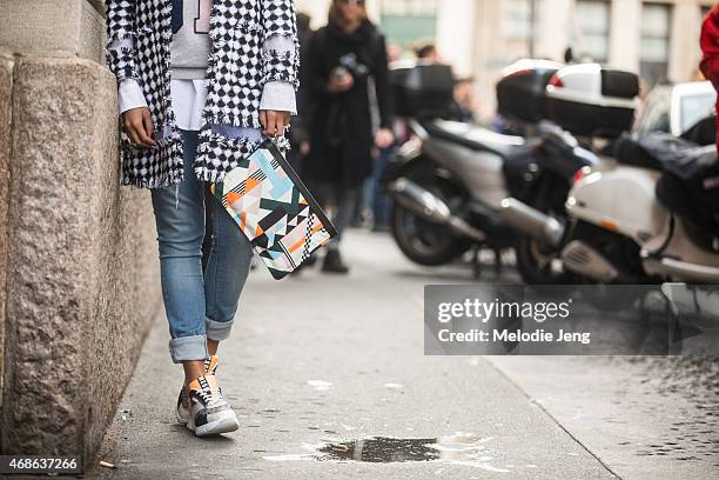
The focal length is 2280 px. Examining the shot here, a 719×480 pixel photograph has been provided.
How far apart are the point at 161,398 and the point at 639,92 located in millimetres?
5665

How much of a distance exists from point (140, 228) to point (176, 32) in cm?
261

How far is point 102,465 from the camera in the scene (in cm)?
647

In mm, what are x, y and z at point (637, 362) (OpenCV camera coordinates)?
(1278, 564, 10494)

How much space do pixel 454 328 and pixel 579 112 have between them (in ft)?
6.71

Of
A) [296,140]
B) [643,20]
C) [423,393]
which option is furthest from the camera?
[643,20]

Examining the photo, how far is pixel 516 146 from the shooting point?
1664 cm

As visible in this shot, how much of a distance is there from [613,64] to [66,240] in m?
54.8

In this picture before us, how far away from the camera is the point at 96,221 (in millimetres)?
6273

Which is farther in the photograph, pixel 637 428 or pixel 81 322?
pixel 637 428

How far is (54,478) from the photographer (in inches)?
241

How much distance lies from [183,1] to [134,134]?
453mm

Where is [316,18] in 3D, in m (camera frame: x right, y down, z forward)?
(-1.15, -5.93, 61.14)

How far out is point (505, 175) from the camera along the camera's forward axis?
15803 mm

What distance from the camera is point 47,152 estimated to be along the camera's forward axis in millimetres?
6114

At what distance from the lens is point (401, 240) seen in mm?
17378

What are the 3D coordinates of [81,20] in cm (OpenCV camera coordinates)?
(-78, -61, 640)

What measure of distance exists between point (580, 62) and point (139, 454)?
8.26 metres

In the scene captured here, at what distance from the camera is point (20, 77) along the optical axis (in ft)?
20.1

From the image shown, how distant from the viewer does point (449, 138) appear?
16990 millimetres

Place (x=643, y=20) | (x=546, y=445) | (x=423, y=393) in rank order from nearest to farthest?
(x=546, y=445)
(x=423, y=393)
(x=643, y=20)

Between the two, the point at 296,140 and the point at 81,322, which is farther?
the point at 296,140
